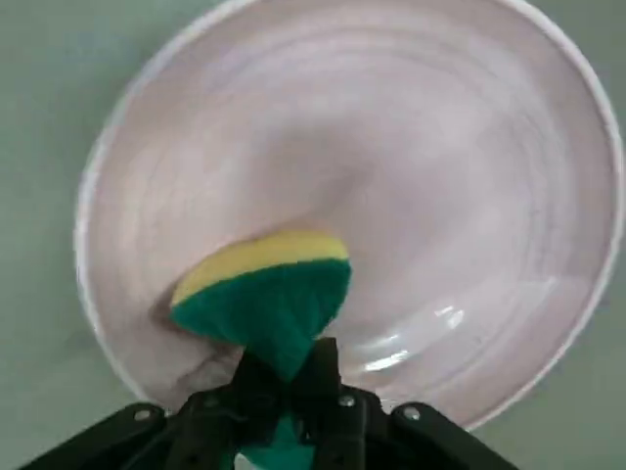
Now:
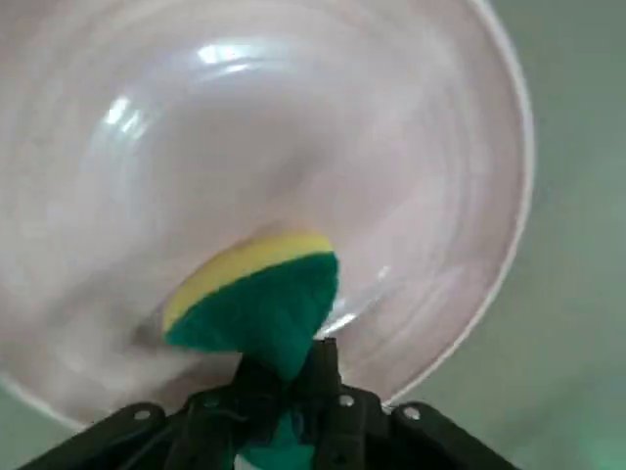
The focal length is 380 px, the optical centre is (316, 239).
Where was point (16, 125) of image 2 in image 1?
[159, 152]
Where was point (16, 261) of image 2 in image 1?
[138, 266]
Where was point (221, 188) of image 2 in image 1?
[315, 216]
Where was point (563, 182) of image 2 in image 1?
out of view
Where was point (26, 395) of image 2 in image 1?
[131, 384]
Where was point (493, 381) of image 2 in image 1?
[556, 433]
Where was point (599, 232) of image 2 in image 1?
out of view
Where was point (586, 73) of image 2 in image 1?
out of view
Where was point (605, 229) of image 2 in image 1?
out of view
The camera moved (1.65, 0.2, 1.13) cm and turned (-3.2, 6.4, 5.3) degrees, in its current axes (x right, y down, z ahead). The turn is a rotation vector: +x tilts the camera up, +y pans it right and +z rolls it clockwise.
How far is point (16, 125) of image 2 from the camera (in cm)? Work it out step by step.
Same point in image 1: (159, 152)
Lens distortion: small
Corrected for the turn = (159, 152) rotated by (3.2, -6.4, -5.3) degrees = (95, 142)
Parallax in x = 95 - 16 = 79 px
Pixels from centre = 95 - 316 = -221 px
Depth = (focal length * move right - pixels from centre * move ahead) / parallax = (380 * 1.65 - (-221) * 1.13) / 79 = (627 - (-249.73)) / 79 = 876.73 / 79 = 11.1 cm
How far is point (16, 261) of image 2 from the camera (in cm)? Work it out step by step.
Same point in image 1: (138, 266)
Lens distortion: small
Corrected for the turn = (138, 266) rotated by (3.2, -6.4, -5.3) degrees = (87, 265)
Parallax in x = 87 - 16 = 71 px
Pixels from centre = 87 - 316 = -229 px
Depth = (focal length * move right - pixels from centre * move ahead) / parallax = (380 * 1.65 - (-229) * 1.13) / 71 = (627 - (-258.77)) / 71 = 885.77 / 71 = 12.5 cm
